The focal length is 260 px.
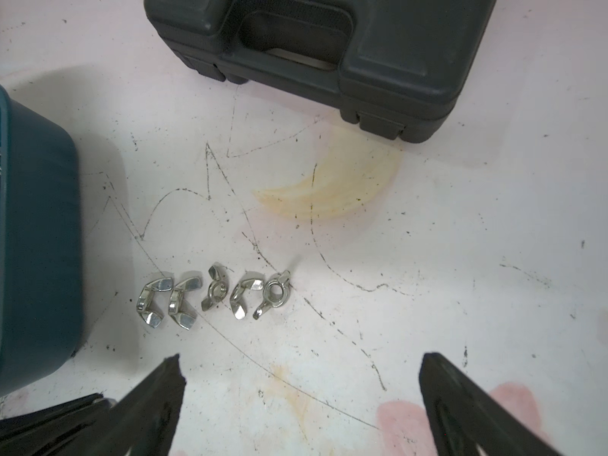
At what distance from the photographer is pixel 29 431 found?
0.143 metres

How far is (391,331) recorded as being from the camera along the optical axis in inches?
7.31

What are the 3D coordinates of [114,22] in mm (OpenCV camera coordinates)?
(-206, -208, 270)

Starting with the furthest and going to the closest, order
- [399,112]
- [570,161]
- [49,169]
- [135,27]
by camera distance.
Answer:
[135,27] → [49,169] → [570,161] → [399,112]

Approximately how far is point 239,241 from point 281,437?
5.49 inches

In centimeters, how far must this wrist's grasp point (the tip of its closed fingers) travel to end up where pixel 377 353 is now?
11.0

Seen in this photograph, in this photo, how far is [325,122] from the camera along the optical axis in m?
0.215

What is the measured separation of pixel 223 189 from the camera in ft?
0.731

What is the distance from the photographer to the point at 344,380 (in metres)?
0.187

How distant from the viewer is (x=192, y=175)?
0.753 feet

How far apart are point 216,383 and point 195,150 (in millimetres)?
186

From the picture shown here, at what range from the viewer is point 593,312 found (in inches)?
6.59

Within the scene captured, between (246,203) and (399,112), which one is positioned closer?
(399,112)

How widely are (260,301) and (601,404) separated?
226 mm

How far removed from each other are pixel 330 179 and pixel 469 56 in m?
0.110

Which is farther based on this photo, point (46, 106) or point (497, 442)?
point (46, 106)

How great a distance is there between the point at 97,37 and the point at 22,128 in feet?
0.464

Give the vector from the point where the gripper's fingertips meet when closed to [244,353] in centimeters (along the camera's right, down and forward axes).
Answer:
(-4.6, 4.3, 10.5)

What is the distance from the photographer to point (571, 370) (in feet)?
0.543

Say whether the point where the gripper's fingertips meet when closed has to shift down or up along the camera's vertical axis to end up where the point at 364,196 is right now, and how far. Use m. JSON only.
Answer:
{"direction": "up", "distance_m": 0.072}

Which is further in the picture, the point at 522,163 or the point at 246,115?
the point at 246,115

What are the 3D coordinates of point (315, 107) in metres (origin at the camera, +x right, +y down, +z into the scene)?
(0.009, -0.096, 0.218)

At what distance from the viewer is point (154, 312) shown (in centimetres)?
21.0

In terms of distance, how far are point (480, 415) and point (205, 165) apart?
0.232 metres

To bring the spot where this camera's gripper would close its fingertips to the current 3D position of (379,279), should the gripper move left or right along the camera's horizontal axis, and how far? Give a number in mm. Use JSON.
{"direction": "right", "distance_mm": 57}

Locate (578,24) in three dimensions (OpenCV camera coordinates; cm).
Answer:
(20.5, -14.2, 19.1)

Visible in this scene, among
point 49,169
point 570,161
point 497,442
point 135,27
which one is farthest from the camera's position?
point 135,27
